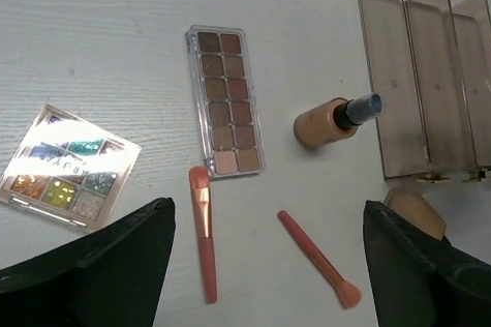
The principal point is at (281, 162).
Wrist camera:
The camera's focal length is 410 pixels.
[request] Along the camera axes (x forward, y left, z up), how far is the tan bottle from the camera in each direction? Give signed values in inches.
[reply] (13.5, -1.7, 1.4)
